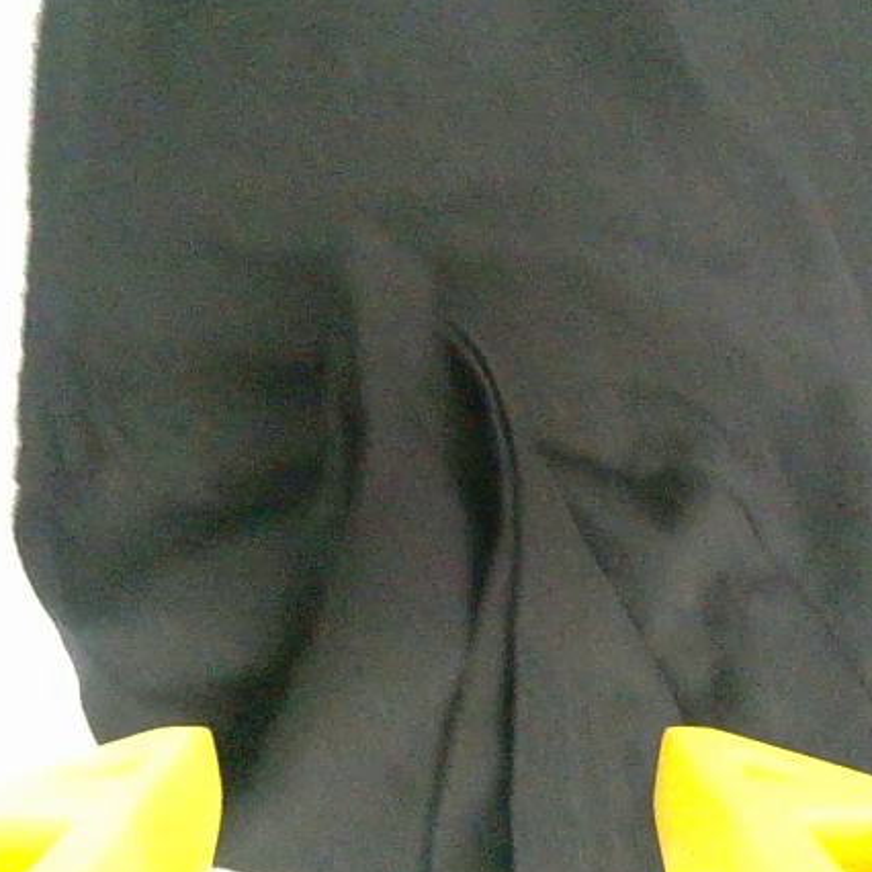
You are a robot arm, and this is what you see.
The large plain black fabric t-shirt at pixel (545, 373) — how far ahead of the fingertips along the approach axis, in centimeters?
About 9 cm
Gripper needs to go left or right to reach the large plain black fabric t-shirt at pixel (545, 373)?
Right
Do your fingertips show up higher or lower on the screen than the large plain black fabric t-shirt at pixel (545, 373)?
Lower
